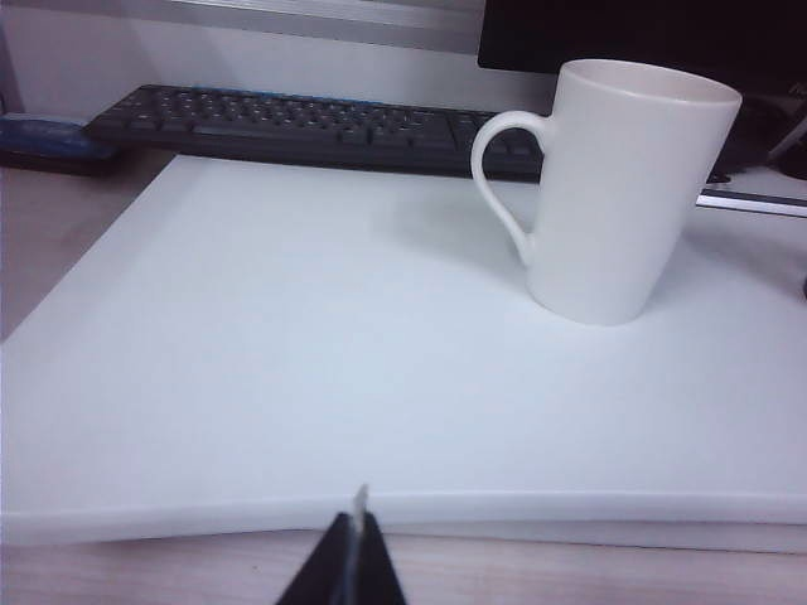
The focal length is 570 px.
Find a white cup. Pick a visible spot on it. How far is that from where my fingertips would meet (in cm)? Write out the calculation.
Where the fingertips would meet: at (358, 533), depth ≈ 9.5 cm
White cup: at (632, 138), depth ≈ 24.2 cm
Ahead = object depth - fingertip depth = 24.2 - 9.5 = 14.7 cm
Right of the fingertips ≈ 10.1 cm
Down from the fingertips ≈ -10.8 cm
Total distance = sqrt(ahead^2 + right^2 + down^2) = sqrt(14.7^2 + 10.1^2 + (-10.8)^2) = 20.9 cm
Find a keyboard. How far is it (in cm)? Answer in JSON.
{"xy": [240, 125], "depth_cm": 46.3}
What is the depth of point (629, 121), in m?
0.239
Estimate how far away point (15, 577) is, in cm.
21.0
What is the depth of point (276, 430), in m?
0.234
